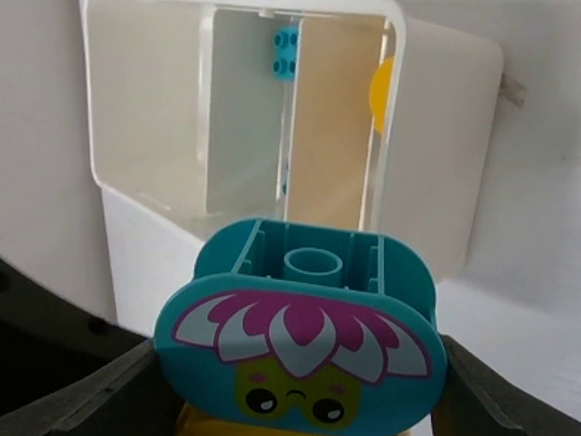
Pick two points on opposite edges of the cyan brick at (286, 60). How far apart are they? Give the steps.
True size ≈ 3.2 cm
Edge pixels: (286, 27), (286, 80)
Apparent size = 80 - 27 = 53 px
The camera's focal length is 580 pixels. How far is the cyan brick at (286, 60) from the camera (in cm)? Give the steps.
Depth = focal length × true size / apparent size = 580 × 3.2 / 53 = 35.0 cm
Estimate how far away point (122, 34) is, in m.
0.436
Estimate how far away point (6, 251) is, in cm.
66.5
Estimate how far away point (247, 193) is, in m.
0.406
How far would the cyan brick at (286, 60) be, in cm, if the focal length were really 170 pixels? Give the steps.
Depth = focal length × true size / apparent size = 170 × 3.2 / 53 = 10.3 cm
